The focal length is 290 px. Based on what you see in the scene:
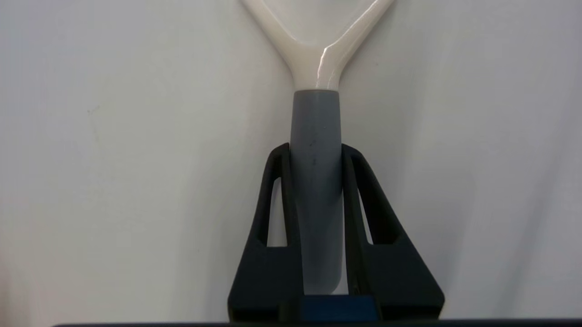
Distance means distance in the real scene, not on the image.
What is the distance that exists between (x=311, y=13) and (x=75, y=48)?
99mm

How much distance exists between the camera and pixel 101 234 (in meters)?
0.13

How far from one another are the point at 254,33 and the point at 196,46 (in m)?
0.03

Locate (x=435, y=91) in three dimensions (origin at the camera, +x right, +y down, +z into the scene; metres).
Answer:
(0.060, -0.033, 0.126)

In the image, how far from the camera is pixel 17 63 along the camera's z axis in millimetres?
121

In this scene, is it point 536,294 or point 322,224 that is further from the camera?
point 536,294

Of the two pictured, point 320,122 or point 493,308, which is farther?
point 493,308

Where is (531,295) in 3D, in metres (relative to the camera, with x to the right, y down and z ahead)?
(0.115, 0.063, 0.141)

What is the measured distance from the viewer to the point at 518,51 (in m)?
0.12

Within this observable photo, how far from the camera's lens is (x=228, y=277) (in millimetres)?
137

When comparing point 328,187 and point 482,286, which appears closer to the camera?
point 328,187

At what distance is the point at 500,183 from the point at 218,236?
131mm

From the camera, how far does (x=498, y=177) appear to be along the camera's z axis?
0.433 feet

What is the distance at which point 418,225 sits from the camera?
0.14 metres

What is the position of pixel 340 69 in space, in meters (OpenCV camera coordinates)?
(0.017, -0.038, 0.113)

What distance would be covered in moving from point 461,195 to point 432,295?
0.08 m

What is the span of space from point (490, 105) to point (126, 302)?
19.0 cm

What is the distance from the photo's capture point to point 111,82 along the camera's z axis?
0.12 metres

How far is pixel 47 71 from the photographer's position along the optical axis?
0.12 metres

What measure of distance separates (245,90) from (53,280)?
4.99 inches

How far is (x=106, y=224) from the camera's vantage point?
0.13 meters
